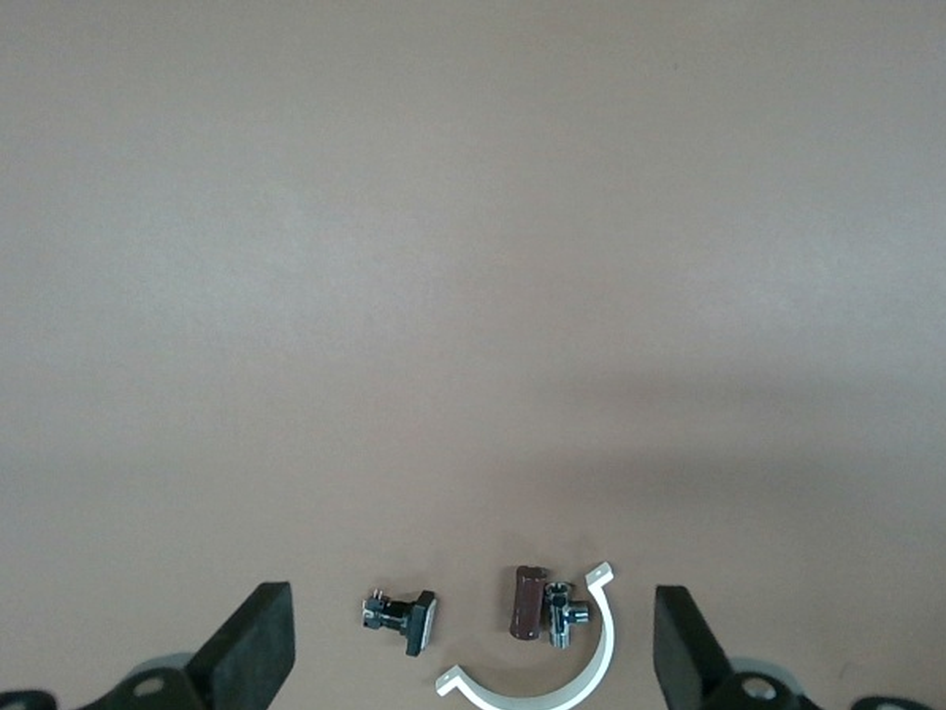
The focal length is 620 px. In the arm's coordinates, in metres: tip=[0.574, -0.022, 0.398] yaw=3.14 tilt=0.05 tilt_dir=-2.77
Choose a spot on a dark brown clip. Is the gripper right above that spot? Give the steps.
Dark brown clip: at (526, 603)
Going straight down, the gripper lands at: (480, 425)
Gap right in the picture ≈ 0.039 m
Gap up in the picture ≈ -0.163 m
Picture right, in the arm's axes = (cos(yaw), sin(yaw)) = (cos(3.14), sin(3.14)) = (-1.000, 0.002)
Picture up, in the arm's axes = (-sin(yaw), cos(yaw)) = (-0.002, -1.000)
Move = gap right * picture right + gap up * picture up = 0.039 * (-1.000, 0.002) + (-0.163) * (-0.002, -1.000) = (-0.039, 0.163) m
Target = tip + move = (0.574, -0.022) + (-0.039, 0.163) = (0.535, 0.141) m
Length of the move = sqrt((-0.039)^2 + 0.163^2) = 0.168 m
Lined up (within 0.02 m)? 0.168 >= 0.02, so no
